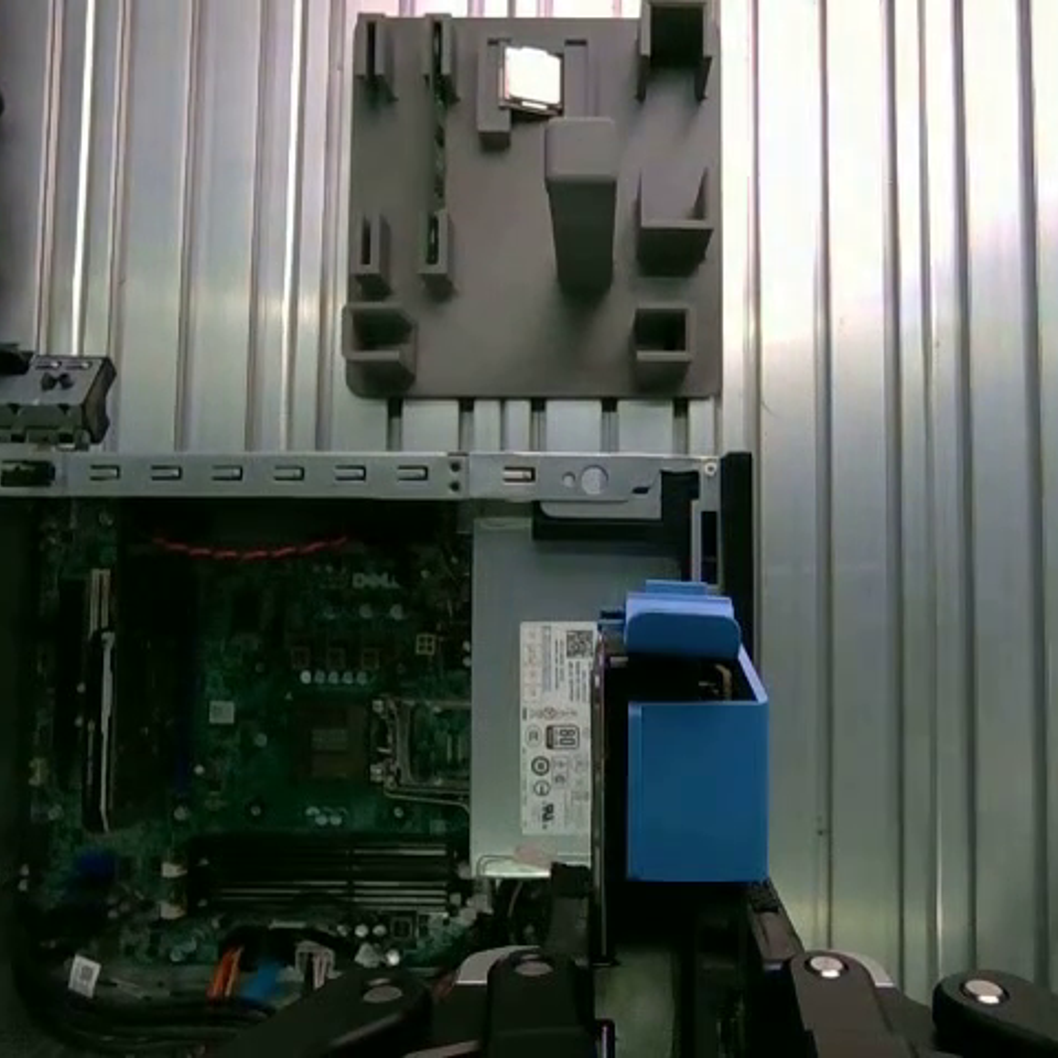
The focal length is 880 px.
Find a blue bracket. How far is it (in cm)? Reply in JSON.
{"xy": [695, 794], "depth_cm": 12.4}
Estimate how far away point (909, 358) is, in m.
0.488
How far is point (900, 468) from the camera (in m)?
0.485
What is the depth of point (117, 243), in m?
0.483
